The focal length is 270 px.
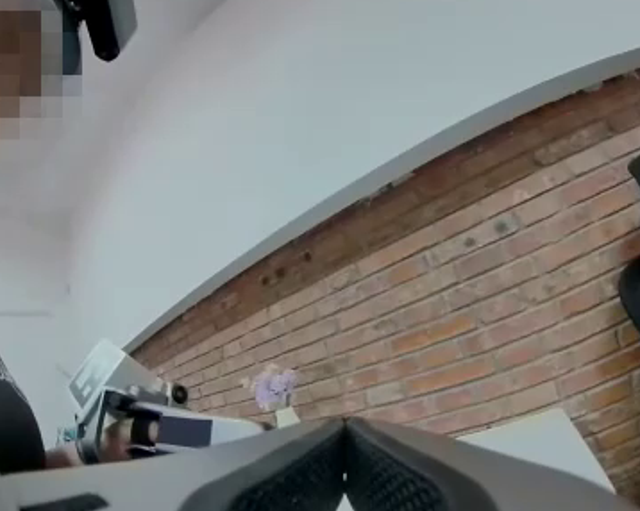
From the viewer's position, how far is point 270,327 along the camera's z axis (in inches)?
36.51

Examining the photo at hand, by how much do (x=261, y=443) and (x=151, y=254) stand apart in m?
1.389

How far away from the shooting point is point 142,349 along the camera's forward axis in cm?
148.2

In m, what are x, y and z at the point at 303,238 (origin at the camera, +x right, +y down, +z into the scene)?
(-0.057, -0.057, 0.902)

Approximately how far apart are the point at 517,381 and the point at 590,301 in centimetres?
26.1

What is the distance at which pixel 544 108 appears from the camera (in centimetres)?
55.2

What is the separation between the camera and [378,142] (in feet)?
2.117

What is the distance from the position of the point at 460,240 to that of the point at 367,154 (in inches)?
12.56

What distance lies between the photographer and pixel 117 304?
1.438 m

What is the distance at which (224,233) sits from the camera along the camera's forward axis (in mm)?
909

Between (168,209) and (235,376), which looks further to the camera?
(168,209)

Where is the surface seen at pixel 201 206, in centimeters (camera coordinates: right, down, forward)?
(-45.7, -19.4, 101.2)

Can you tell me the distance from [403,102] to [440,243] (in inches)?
14.68

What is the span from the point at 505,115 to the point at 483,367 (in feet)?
2.045

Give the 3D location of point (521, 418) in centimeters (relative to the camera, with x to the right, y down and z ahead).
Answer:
(48.2, 38.6, 47.6)

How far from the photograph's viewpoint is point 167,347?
51.34 inches

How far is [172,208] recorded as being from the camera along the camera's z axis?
1.143 metres

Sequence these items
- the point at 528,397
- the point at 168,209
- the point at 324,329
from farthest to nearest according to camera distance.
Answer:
the point at 168,209, the point at 324,329, the point at 528,397

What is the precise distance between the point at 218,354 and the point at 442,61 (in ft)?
4.145

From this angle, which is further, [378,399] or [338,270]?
[338,270]

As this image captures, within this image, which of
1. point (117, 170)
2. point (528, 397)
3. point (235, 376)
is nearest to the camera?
point (528, 397)

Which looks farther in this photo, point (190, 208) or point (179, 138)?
point (179, 138)

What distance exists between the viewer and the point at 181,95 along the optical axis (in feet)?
4.289
